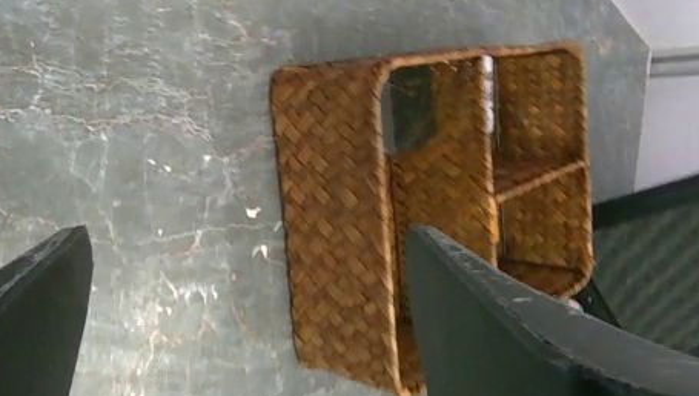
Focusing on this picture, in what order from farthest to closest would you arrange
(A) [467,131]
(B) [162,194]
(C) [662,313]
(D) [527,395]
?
1. (C) [662,313]
2. (A) [467,131]
3. (B) [162,194]
4. (D) [527,395]

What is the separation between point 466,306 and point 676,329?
69.6cm

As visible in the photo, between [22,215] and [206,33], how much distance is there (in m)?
0.138

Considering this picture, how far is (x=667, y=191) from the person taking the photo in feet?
1.888

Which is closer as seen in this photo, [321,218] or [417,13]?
[321,218]

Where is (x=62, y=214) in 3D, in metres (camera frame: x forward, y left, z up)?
(0.294, 0.133, -0.008)

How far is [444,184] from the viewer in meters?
0.451

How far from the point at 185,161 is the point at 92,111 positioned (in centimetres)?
5.9

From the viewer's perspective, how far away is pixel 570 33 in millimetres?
704

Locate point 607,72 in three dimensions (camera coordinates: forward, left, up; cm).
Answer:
(78.3, -28.5, 14.2)

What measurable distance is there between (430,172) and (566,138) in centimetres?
15.1

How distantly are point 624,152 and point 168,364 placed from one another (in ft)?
2.174

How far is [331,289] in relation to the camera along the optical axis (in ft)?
1.263

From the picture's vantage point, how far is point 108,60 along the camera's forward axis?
306 millimetres

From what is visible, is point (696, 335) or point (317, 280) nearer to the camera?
point (317, 280)

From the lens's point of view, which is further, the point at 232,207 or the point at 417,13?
the point at 417,13

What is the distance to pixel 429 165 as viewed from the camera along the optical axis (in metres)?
0.455

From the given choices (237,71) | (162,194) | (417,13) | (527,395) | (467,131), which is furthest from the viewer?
(417,13)

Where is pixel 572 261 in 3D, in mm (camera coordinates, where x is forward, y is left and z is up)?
(568, -176, -50)

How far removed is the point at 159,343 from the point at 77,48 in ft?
0.509

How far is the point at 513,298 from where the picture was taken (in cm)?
10.6

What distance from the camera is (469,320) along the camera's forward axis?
0.113m

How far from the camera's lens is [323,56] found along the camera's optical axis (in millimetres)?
422
